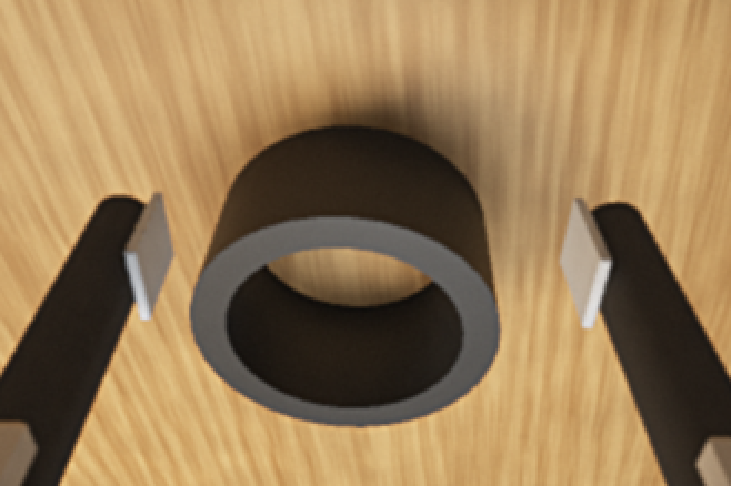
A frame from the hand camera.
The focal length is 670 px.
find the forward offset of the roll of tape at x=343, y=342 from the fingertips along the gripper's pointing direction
Something like 5.8 cm.
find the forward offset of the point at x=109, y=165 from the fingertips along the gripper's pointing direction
Something like 7.8 cm.
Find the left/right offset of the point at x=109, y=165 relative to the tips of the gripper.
Maybe 9.2 cm left.
